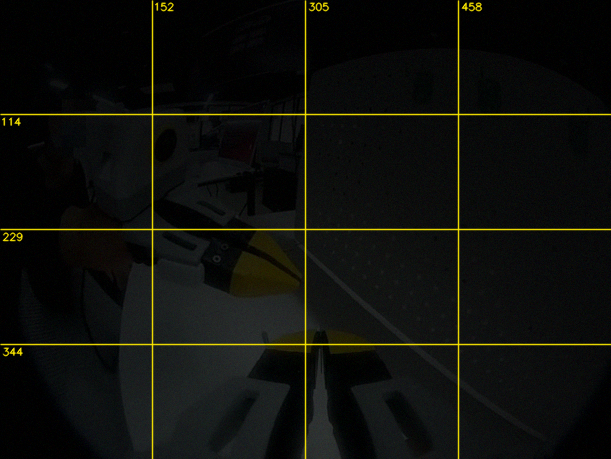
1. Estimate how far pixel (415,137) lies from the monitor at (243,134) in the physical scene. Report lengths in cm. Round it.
64
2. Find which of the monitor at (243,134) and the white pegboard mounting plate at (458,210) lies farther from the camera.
monitor
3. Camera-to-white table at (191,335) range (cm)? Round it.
20
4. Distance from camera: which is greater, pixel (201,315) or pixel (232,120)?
pixel (232,120)
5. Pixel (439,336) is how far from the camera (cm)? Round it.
19
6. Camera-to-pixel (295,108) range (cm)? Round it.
468
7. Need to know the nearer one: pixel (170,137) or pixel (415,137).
pixel (170,137)
